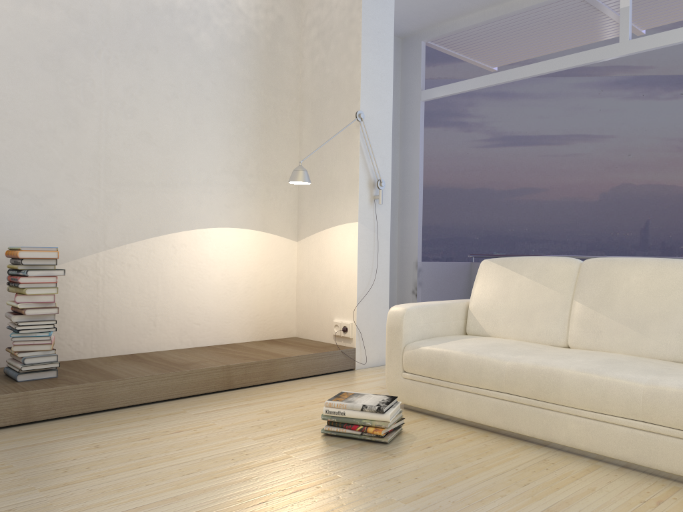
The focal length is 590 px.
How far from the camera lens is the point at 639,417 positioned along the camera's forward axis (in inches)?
92.4

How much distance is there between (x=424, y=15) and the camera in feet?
22.1

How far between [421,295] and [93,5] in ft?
15.9

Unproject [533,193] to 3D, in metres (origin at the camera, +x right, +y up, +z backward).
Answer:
(3.36, 1.10, -10.35)

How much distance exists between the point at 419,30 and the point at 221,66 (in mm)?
3620

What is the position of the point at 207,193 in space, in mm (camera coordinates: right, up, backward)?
(-968, 456, -4282)

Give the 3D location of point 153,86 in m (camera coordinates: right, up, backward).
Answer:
(-1.27, 1.15, -3.99)

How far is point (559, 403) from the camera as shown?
8.49 ft

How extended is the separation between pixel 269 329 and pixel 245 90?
1.85 metres

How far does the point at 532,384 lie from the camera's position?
8.77ft

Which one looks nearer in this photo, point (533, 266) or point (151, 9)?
point (533, 266)

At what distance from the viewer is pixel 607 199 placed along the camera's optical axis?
1019cm

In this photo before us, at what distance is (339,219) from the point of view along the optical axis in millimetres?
4484

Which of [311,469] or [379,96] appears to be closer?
[311,469]

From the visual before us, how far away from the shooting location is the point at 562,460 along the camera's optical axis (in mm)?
2482

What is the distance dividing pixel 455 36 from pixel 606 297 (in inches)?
196

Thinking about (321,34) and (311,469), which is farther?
(321,34)

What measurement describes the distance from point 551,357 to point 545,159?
8.27m

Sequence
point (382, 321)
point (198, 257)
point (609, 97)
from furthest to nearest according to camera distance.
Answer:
point (609, 97) > point (382, 321) > point (198, 257)

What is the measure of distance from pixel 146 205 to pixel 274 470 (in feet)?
7.52

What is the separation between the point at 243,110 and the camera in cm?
448

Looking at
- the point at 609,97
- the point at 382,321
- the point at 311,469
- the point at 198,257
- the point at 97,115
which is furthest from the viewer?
the point at 609,97

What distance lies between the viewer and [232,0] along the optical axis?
4401 millimetres
